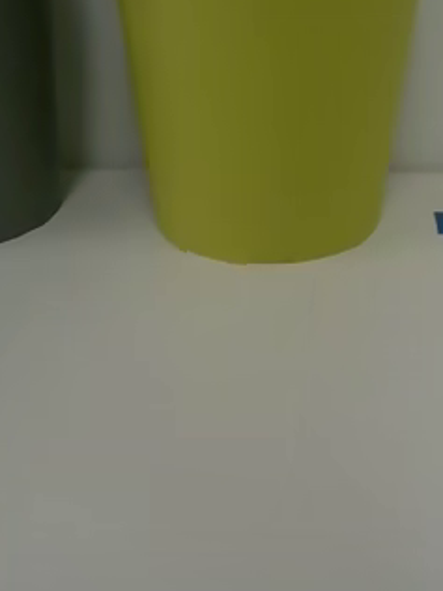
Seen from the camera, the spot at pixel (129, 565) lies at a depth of 10.3 inches.
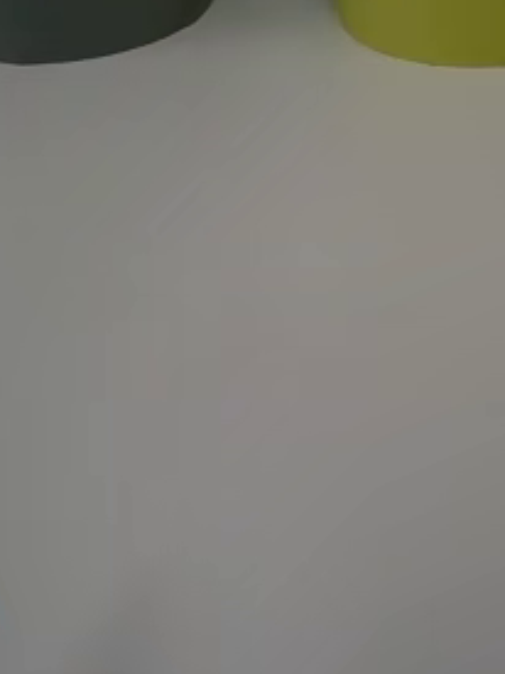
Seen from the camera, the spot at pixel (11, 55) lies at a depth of 20.0 inches.
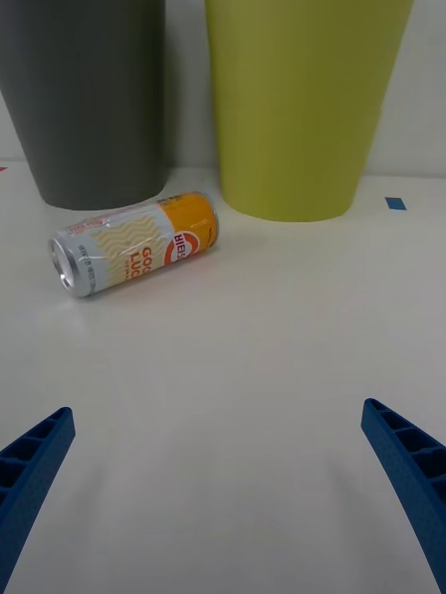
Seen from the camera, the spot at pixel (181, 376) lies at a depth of 9.4 inches.
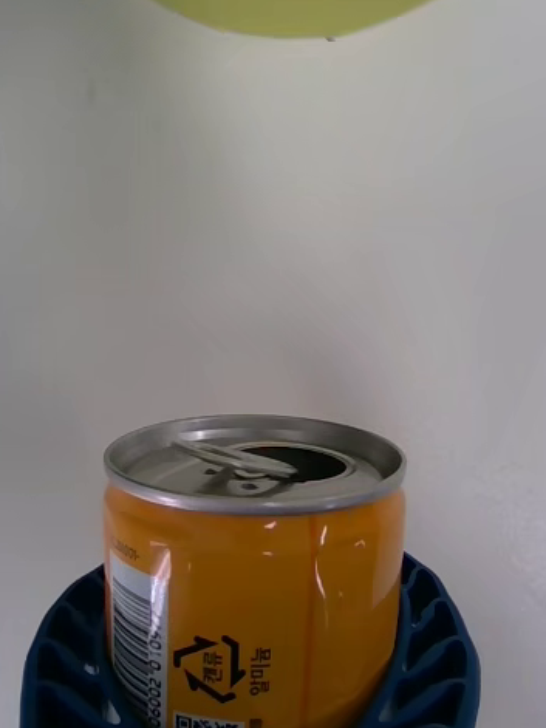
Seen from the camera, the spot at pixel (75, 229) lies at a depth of 7.2 inches.
